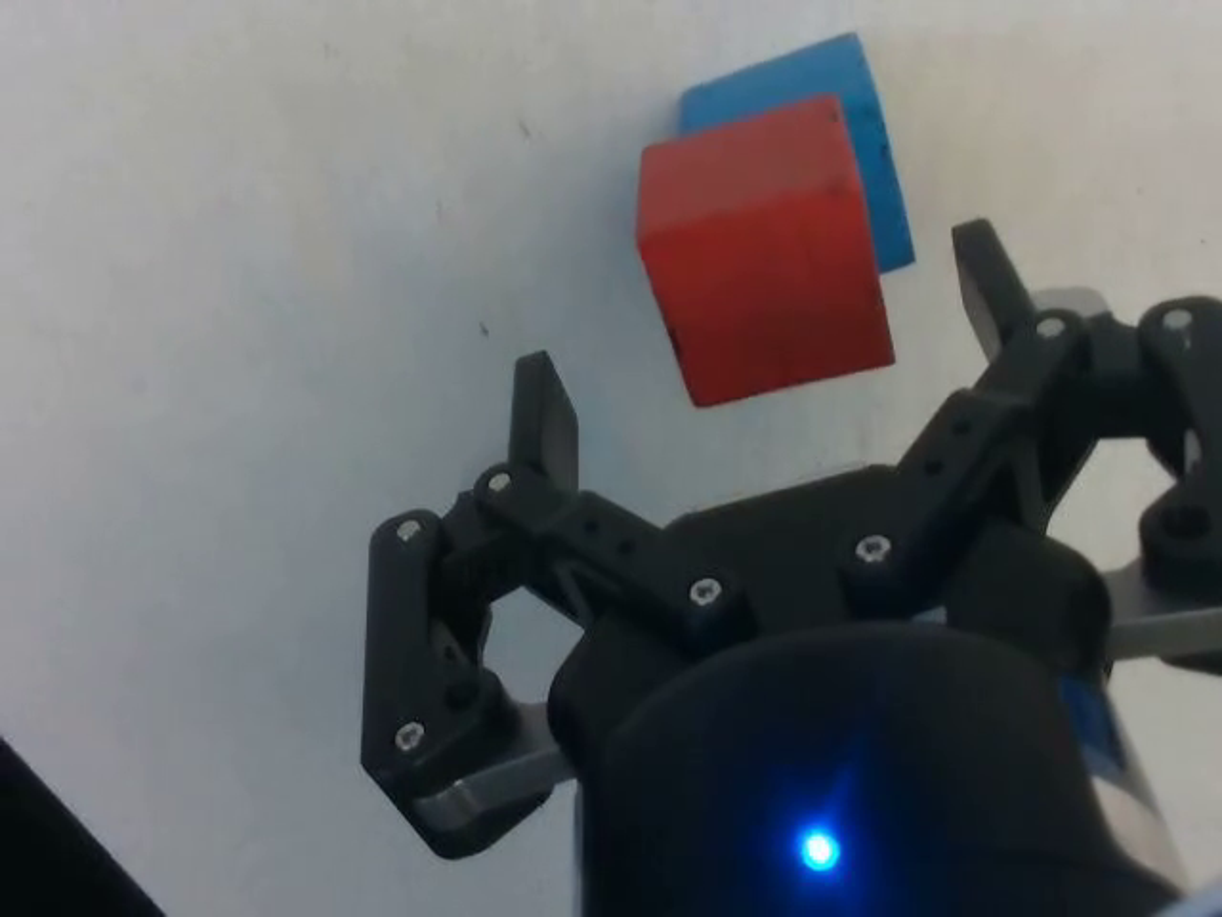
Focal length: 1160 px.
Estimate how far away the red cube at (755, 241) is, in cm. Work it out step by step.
Real size ≈ 6.2 cm
Edges: (727, 126), (791, 384)
Apparent size = sqrt((791 - 727)^2 + (384 - 126)^2) = 266 px
Depth = focal length * real size / apparent size = 1160 * 6.2 / 266 = 27.0 cm
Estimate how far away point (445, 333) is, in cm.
38.6
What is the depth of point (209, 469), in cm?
42.7
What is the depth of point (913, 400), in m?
0.392
